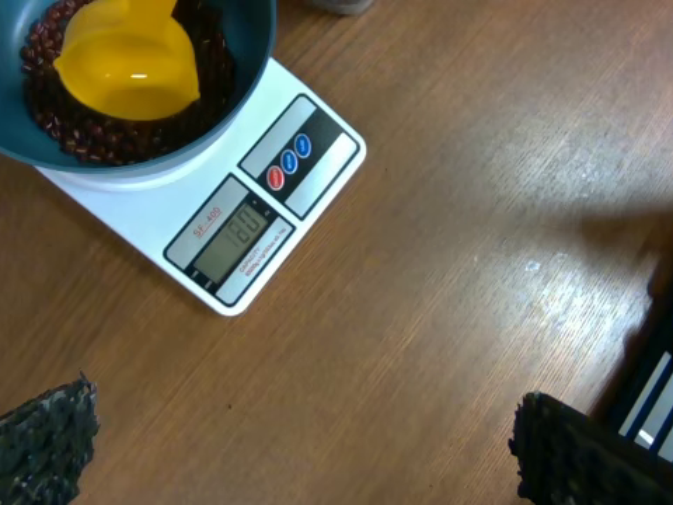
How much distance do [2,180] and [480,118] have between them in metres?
0.337

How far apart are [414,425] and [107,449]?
7.91 inches

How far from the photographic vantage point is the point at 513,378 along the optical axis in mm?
335

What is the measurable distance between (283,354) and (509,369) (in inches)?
6.47

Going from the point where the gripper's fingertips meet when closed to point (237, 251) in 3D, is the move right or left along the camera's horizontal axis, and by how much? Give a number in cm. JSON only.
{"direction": "left", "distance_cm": 5.8}

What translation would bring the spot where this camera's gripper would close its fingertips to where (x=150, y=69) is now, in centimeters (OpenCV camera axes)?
(-8.7, -12.5, 12.7)

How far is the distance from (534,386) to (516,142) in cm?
18.4

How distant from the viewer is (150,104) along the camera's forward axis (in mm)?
241

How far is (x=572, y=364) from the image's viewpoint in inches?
13.60

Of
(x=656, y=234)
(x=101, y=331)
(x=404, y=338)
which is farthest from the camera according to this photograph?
(x=656, y=234)

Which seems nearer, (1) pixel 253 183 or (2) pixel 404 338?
(1) pixel 253 183

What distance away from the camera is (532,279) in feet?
1.136

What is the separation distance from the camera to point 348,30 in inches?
13.37

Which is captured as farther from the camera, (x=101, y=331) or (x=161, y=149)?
(x=101, y=331)

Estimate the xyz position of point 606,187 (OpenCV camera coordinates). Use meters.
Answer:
(0.213, -0.052, 0.368)

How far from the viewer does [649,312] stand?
1.192ft

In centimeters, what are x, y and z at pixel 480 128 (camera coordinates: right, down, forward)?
(10.9, -9.5, 35.2)

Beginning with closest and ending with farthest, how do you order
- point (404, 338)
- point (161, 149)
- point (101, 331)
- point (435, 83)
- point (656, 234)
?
point (161, 149)
point (101, 331)
point (404, 338)
point (435, 83)
point (656, 234)

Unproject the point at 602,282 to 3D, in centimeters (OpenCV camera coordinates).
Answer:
(20.4, 2.3, 35.8)

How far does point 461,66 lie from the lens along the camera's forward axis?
0.355 metres

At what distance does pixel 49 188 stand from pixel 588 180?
1.288 feet

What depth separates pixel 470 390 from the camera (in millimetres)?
327

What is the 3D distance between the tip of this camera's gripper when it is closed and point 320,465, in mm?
232

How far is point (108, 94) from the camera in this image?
229mm

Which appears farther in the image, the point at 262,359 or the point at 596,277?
the point at 596,277

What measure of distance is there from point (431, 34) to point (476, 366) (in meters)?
0.252

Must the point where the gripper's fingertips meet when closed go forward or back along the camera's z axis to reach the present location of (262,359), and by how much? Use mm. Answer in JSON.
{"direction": "forward", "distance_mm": 206}
